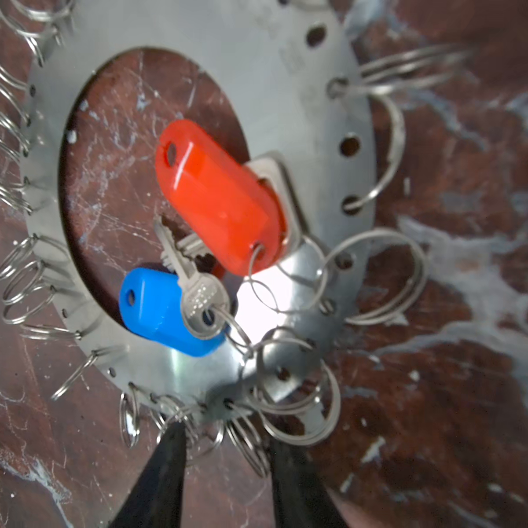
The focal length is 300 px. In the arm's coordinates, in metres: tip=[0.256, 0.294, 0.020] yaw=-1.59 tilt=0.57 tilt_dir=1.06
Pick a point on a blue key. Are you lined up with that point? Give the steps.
Blue key: at (148, 303)
Where the gripper would land: (229, 425)
Offset right in the image ≈ -0.030 m
Offset up in the image ≈ 0.036 m
Image right, in the arm's axes = (cos(yaw), sin(yaw)) = (cos(-1.59), sin(-1.59)) = (-0.019, -1.000)
Image up, in the arm's axes = (-sin(yaw), cos(yaw)) = (1.000, -0.019)
Move = offset right * image right + offset up * image up = -0.030 * (-0.019, -1.000) + 0.036 * (1.000, -0.019) = (0.037, 0.029) m
Goal = tip + move = (0.256, 0.294) + (0.037, 0.029) = (0.293, 0.323) m
Length of the move = sqrt(0.037^2 + 0.029^2) = 0.047 m
Lined up (within 0.02 m)? 0.047 >= 0.02, so no
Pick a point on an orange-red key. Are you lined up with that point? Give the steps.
Orange-red key: at (231, 210)
Where the gripper would land: (229, 425)
Offset right in the image ≈ 0.006 m
Offset up in the image ≈ 0.067 m
Image right, in the arm's axes = (cos(yaw), sin(yaw)) = (cos(-1.59), sin(-1.59)) = (-0.019, -1.000)
Image up, in the arm's axes = (-sin(yaw), cos(yaw)) = (1.000, -0.019)
Move = offset right * image right + offset up * image up = 0.006 * (-0.019, -1.000) + 0.067 * (1.000, -0.019) = (0.067, -0.007) m
Goal = tip + move = (0.256, 0.294) + (0.067, -0.007) = (0.323, 0.287) m
Length of the move = sqrt(0.067^2 + (-0.007)^2) = 0.067 m
Lined up (within 0.02 m)? 0.067 >= 0.02, so no
